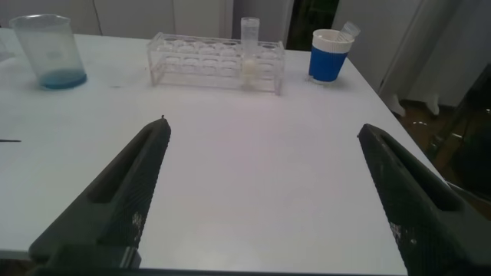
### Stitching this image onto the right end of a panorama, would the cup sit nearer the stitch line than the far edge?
no

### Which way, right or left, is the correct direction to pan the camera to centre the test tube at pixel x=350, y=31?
right

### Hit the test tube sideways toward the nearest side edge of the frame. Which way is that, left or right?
right

